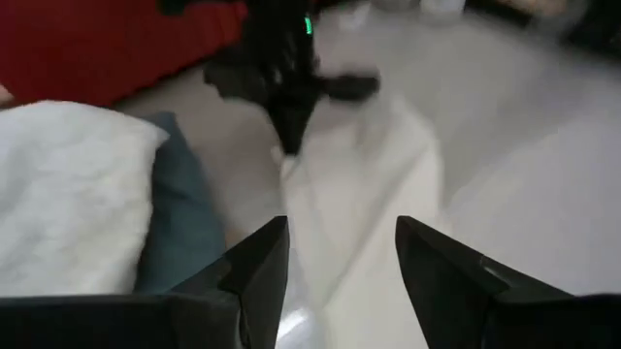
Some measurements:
Between the spot at [599, 164] and the spot at [114, 81], which is further from where the shot was taken?
1. the spot at [114, 81]
2. the spot at [599, 164]
1.
Determine whether the spot at [333, 217] is positioned at a distance of less than 0.5 meters from the camera.
1. Yes
2. No
1.
depth from camera for the spot at [168, 162]
1. 0.305 meters
2. 0.760 meters
3. 0.482 meters
4. 1.199 meters
1.
When you look at this photo, can you tell me which of the two, the spot at [25, 40] or the spot at [499, 226], is positioned farther away from the camera that took it?
1. the spot at [499, 226]
2. the spot at [25, 40]
2.
Please compute the straight-line distance between the spot at [25, 40] and the spot at [599, 164].
1. 1.233 meters
2. 0.860 meters
3. 0.600 meters
4. 0.418 meters
3.
Along the viewing direction, how far away is the spot at [211, 255]?
1. 0.414 meters
2. 0.255 meters
2.
